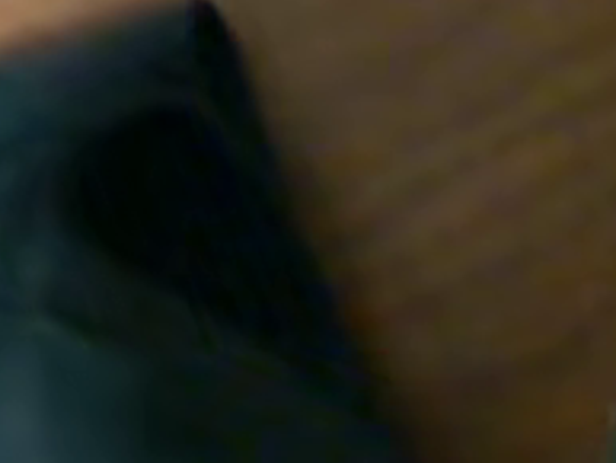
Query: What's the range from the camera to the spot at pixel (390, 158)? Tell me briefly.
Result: Depth: 0.136 metres.
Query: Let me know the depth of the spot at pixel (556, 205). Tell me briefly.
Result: That's 0.130 metres.
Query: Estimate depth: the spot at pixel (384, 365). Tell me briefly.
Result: That's 0.135 metres.
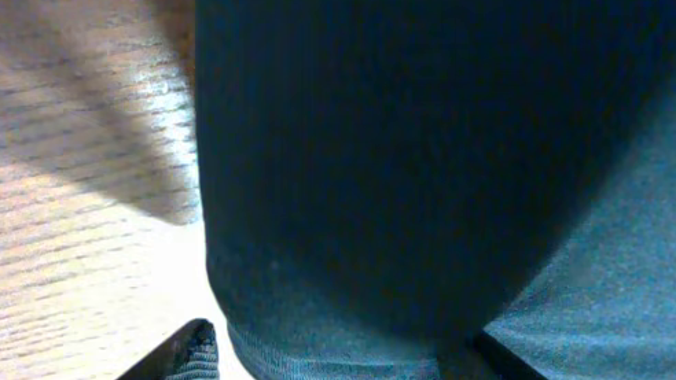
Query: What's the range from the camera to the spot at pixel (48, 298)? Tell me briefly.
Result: Depth: 0.110 metres.
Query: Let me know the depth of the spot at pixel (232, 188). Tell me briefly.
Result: That's 0.093 metres.
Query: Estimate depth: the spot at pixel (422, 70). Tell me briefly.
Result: That's 0.084 metres.
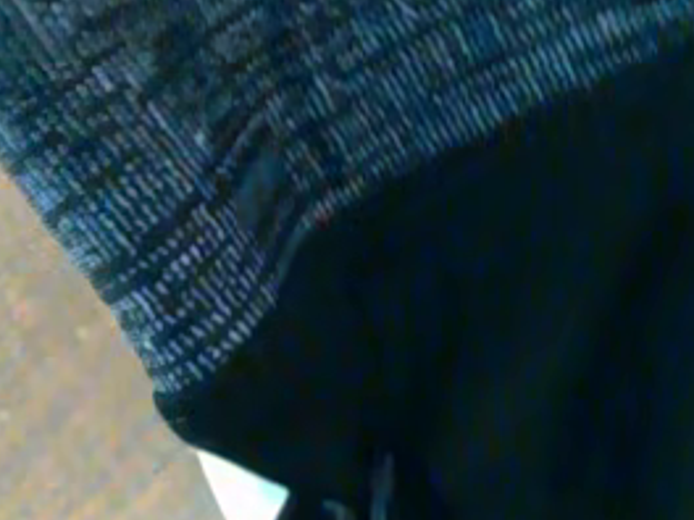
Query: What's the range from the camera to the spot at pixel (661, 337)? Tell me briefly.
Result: Depth: 0.121 metres.
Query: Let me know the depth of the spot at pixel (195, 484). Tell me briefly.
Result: That's 0.176 metres.
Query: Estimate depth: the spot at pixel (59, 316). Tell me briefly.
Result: That's 0.179 metres.
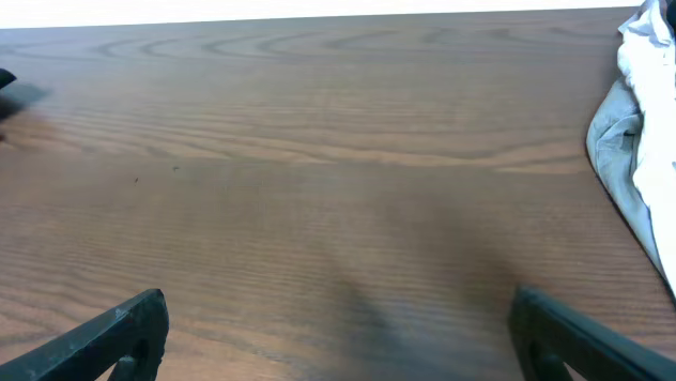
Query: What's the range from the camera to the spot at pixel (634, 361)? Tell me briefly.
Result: Depth: 0.059 metres.
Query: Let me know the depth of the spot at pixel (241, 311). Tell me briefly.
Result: That's 0.232 metres.
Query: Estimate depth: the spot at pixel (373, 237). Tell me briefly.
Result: That's 0.264 metres.
